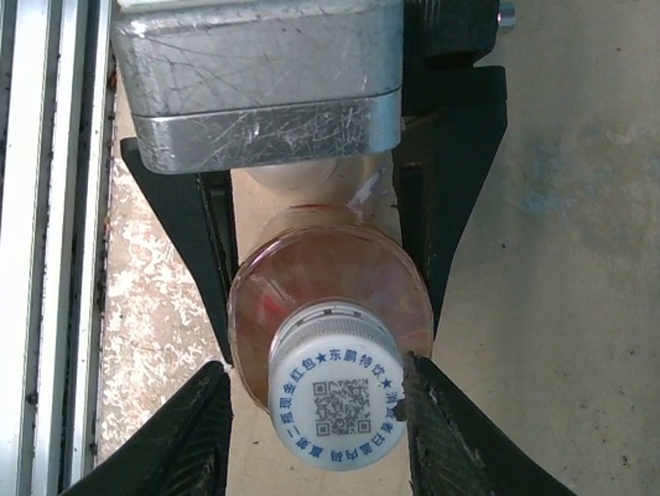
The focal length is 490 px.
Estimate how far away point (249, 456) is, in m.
0.282
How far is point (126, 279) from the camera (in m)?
0.291
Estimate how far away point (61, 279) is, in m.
0.291
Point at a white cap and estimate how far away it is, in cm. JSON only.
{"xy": [336, 368], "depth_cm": 10.0}
